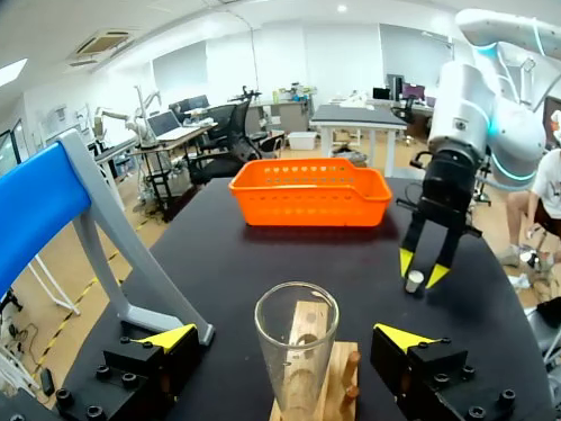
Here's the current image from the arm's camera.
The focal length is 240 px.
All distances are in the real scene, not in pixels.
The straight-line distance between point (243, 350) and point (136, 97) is 6.38 m.
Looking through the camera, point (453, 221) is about 0.25 m away.
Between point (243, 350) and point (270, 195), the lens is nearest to point (243, 350).
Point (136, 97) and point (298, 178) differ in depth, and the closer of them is point (298, 178).
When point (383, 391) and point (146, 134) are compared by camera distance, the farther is point (146, 134).
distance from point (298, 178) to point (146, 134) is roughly 2.52 m
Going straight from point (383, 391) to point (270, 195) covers 0.34 m.
